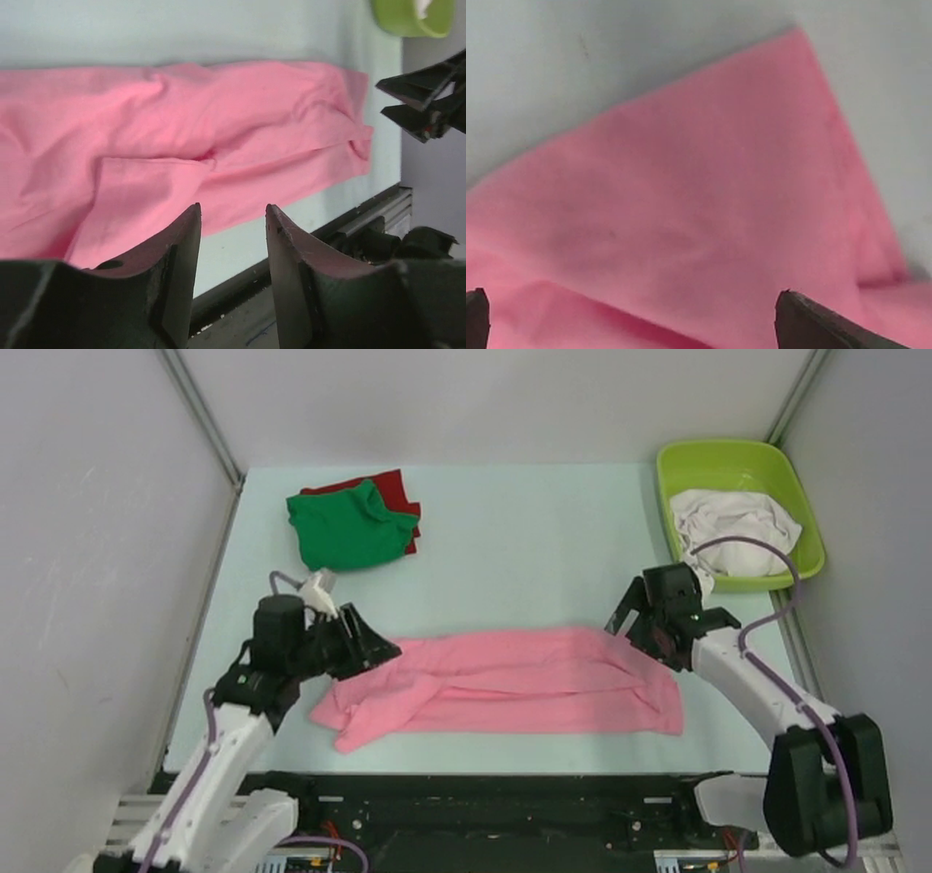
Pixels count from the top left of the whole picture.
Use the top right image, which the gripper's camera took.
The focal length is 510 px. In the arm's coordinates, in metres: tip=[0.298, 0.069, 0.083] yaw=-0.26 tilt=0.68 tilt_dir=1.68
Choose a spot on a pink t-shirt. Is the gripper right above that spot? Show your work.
Pink t-shirt: at (668, 319)
Where the gripper would land: (670, 255)
Gap right in the picture ≈ 0.000 m
Gap up in the picture ≈ -0.026 m
Picture right, in the arm's axes = (cos(yaw), sin(yaw)) = (cos(-0.26), sin(-0.26)) = (0.966, -0.257)
Picture up, in the arm's axes = (-sin(yaw), cos(yaw)) = (0.257, 0.966)
Move = gap right × picture right + gap up × picture up = 0.000 × (0.966, -0.257) + (-0.026) × (0.257, 0.966) = (-0.007, -0.025) m
Target = tip + move = (0.298, 0.069) + (-0.007, -0.025) = (0.291, 0.044) m
Distance to move = √((-0.007)² + (-0.025)²) = 0.026 m
Lined up (within 0.02 m)? 0.026 ≥ 0.02, so no
